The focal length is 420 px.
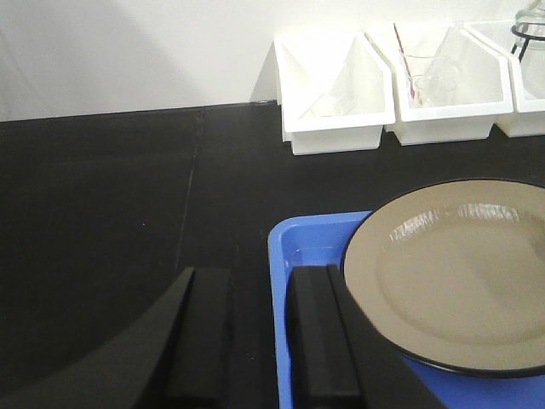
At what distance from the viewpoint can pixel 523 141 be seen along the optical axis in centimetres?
61.1

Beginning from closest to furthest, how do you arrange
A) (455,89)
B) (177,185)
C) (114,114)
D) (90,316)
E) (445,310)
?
(445,310) → (90,316) → (177,185) → (455,89) → (114,114)

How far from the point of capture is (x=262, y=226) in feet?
1.689

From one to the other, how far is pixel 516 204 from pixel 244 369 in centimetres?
30.2

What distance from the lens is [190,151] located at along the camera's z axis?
26.46 inches

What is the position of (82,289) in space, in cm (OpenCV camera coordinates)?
(-19.2, 11.1, 45.4)

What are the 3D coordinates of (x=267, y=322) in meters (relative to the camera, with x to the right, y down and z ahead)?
(0.006, 0.131, 0.403)

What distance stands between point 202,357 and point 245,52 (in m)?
0.722

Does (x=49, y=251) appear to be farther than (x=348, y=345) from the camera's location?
Yes

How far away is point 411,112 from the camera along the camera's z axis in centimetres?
58.7

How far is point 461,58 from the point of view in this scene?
26.43 inches

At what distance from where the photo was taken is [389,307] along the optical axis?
0.367 metres

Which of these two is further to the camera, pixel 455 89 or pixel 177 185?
pixel 455 89

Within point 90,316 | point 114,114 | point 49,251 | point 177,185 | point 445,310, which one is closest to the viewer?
point 445,310

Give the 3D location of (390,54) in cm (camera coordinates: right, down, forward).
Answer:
(18.9, -19.2, 62.0)

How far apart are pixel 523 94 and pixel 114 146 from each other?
2.029 ft

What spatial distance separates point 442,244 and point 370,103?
0.276 meters

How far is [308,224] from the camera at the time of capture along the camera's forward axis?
0.460 m

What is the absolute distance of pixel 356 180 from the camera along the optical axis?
0.573 meters

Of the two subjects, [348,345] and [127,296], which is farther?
[127,296]

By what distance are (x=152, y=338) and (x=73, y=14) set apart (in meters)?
0.747

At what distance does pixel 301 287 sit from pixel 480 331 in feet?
1.016

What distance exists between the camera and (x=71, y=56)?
736 millimetres
